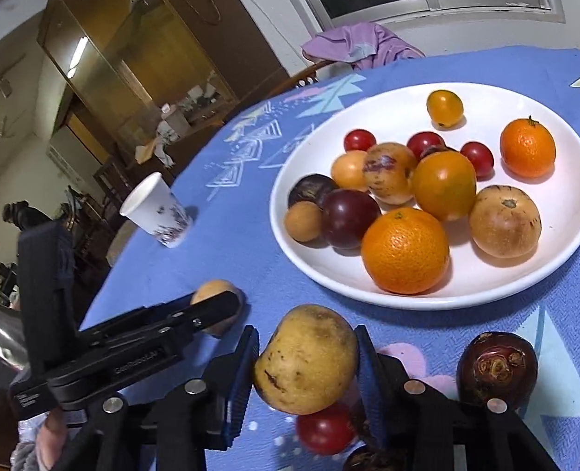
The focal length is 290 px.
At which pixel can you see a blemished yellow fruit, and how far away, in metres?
(307, 357), 0.091 metres

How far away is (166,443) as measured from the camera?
0.163 feet

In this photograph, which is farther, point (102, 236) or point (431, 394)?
point (102, 236)

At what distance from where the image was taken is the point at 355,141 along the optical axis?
24.5 cm

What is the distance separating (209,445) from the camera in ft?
0.20

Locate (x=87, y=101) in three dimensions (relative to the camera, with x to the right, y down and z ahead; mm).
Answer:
(-1424, -972, 1459)

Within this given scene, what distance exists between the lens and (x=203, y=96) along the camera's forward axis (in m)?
1.34

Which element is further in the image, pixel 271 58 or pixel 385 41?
pixel 271 58

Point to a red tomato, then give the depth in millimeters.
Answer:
(326, 427), 110 millimeters

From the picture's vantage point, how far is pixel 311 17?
3.641 ft

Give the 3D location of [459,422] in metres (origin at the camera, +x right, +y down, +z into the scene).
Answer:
(0.048, 0.052, 0.057)

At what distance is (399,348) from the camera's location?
0.14 m

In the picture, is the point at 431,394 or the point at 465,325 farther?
the point at 465,325

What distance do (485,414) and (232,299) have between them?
17.3 cm

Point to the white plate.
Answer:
(572, 204)

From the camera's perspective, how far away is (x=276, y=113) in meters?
0.51

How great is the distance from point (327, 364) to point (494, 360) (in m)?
0.08

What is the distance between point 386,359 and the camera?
3.42 inches

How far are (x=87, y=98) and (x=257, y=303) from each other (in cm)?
211.0

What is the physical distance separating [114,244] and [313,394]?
2.04m
